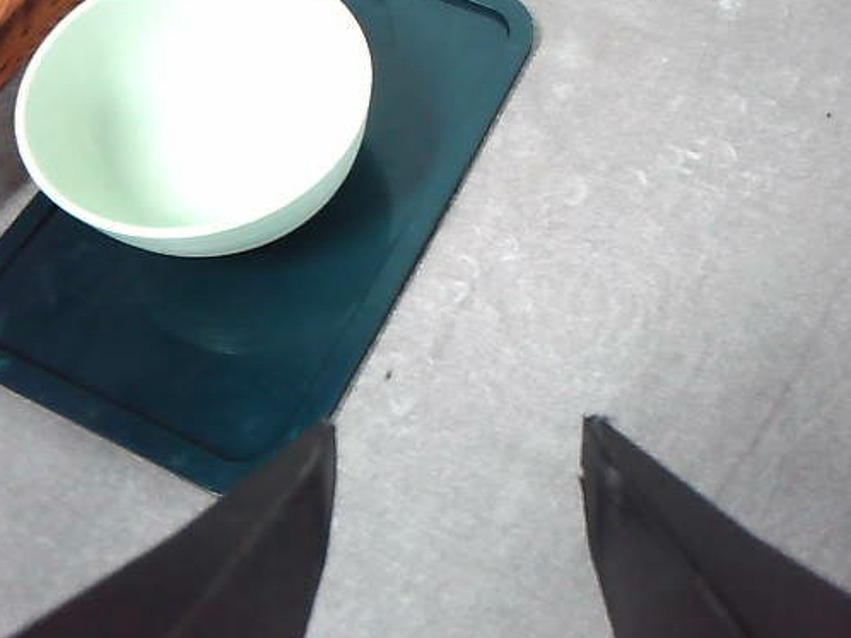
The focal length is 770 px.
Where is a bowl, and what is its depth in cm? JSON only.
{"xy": [192, 106], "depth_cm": 34.3}
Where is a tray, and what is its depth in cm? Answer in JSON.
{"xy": [199, 363], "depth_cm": 31.0}
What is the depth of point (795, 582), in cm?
7.8
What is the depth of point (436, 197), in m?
0.341
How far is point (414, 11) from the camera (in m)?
0.393
